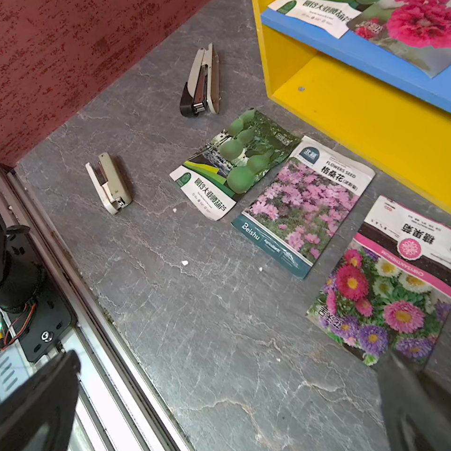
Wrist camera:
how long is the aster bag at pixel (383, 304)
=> 168mm
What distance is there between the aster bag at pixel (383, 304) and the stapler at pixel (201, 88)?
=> 406mm
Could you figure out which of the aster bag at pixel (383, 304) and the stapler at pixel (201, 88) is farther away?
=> the stapler
